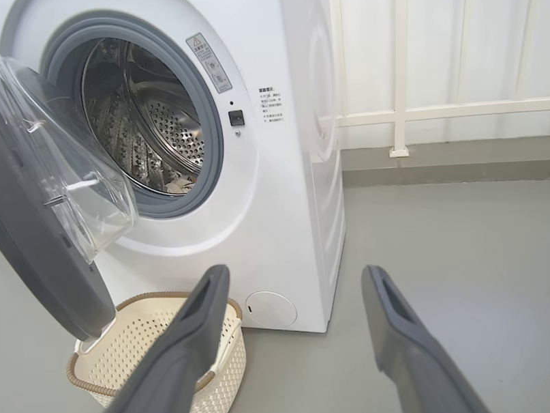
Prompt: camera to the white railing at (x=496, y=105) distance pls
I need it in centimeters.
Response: Roughly 107.9cm from the viewpoint.

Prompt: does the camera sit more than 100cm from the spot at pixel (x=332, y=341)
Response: No.

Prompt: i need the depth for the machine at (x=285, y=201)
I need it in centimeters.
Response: It's 51.2cm away.

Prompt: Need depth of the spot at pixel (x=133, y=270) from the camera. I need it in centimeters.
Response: Somewhere near 68.2cm.

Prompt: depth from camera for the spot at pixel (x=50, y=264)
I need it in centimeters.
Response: Somewhere near 29.2cm.

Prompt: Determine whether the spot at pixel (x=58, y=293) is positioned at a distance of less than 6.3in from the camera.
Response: No.

